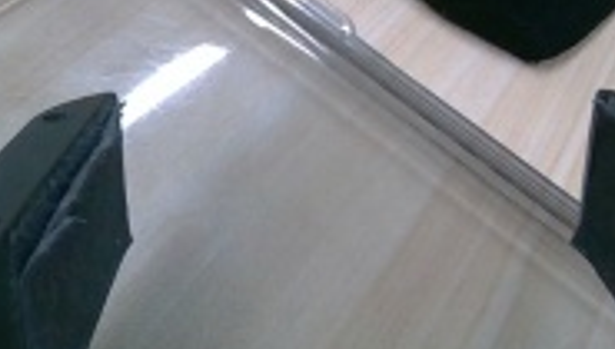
Of the spot at (457, 310) and the spot at (58, 174), the more distant from the viewpoint is the spot at (457, 310).
The direct distance between the spot at (181, 51) and the spot at (294, 274) works out to fifty-nine millimetres.
From the lens, the spot at (364, 274) is about one hundred fifty-seven millimetres away.
From where the picture was taken, the spot at (294, 274) is about one hundred fifty-two millimetres away.
The real-world distance between the spot at (58, 174) and the spot at (104, 327) is approximately sixty-six millimetres.
